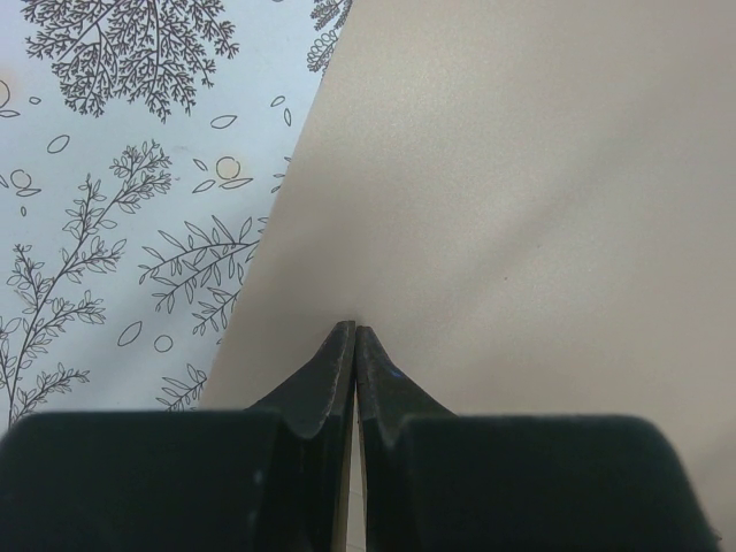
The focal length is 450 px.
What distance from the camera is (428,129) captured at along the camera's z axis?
5.51 inches

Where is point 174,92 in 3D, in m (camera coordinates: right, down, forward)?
(-0.056, -0.057, 0.135)

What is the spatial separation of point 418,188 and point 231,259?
0.06 m

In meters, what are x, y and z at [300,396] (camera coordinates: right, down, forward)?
(-0.011, 0.022, 0.087)

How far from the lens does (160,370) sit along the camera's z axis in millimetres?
151

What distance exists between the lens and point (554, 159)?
0.473ft

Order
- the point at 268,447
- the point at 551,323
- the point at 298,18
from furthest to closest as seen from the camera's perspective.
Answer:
the point at 551,323 > the point at 298,18 > the point at 268,447

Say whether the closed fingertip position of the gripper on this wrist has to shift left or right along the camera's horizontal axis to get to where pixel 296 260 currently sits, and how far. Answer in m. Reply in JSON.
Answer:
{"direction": "left", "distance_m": 0.019}

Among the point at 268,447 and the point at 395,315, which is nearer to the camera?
the point at 268,447

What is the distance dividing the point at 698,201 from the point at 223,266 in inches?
6.28

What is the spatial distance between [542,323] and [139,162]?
142mm

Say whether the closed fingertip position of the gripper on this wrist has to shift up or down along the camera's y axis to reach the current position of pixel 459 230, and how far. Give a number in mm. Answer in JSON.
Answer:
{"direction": "up", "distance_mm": 34}

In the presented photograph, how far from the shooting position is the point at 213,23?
13.2 cm

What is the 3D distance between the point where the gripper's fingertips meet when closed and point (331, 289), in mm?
17

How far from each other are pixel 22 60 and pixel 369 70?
10.3 centimetres

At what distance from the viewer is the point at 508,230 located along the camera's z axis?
14.9 cm

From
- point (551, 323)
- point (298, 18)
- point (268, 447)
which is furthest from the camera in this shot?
point (551, 323)

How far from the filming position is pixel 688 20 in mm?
137

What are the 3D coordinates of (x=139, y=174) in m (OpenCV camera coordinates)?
(-0.068, -0.033, 0.139)

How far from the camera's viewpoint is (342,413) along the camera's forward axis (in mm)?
77

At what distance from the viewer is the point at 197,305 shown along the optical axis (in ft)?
0.48

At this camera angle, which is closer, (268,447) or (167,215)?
(268,447)

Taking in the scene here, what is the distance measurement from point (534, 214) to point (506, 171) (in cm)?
1.7

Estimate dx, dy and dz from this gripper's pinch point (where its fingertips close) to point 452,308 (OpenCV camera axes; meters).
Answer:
(0.033, -0.008, 0.004)

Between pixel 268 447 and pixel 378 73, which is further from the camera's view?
pixel 378 73

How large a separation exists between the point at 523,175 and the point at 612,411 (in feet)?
0.31

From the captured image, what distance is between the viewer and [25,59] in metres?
0.13
